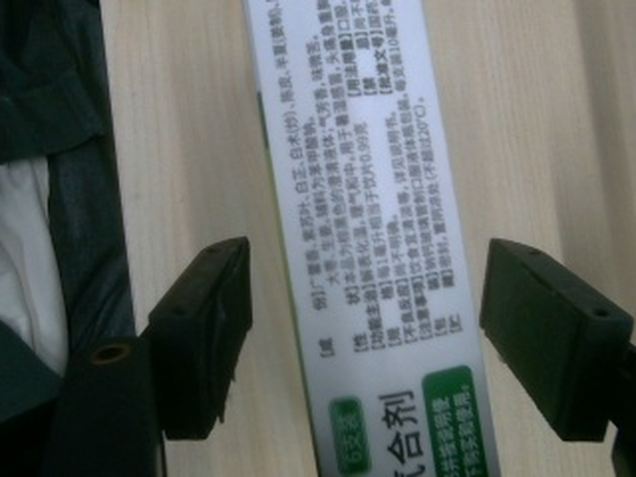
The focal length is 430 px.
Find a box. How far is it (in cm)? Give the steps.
Position in the image: (374, 247)
Edge pixels: (288, 251), (460, 224)
Size in pixels = √((460 - 288)² + (251 - 224)²) = 174 px
Actual size ≈ 2.7 cm
Depth = focal length × actual size / size in pixels = 430 × 2.7 / 174 = 6.7 cm
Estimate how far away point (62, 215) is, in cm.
23.4
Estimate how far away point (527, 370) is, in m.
0.081
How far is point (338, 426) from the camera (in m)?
0.064
